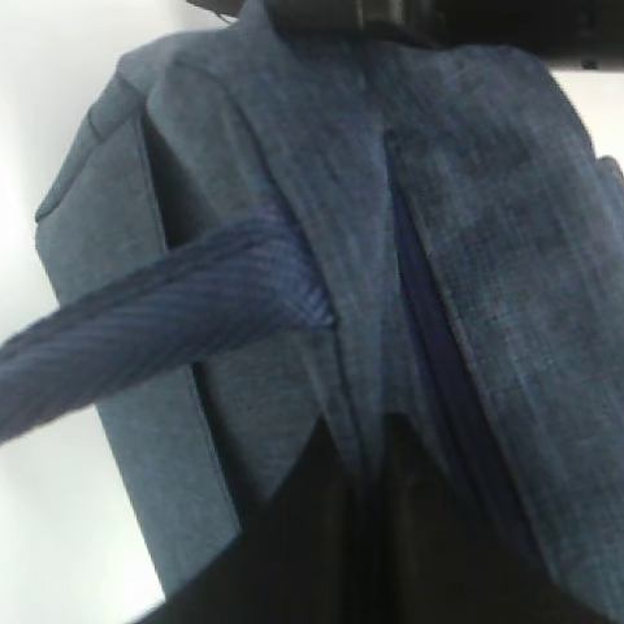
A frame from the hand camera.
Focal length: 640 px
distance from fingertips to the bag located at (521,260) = 1.8 inches
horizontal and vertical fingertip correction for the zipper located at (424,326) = Right 0.4 inches, up 1.2 inches
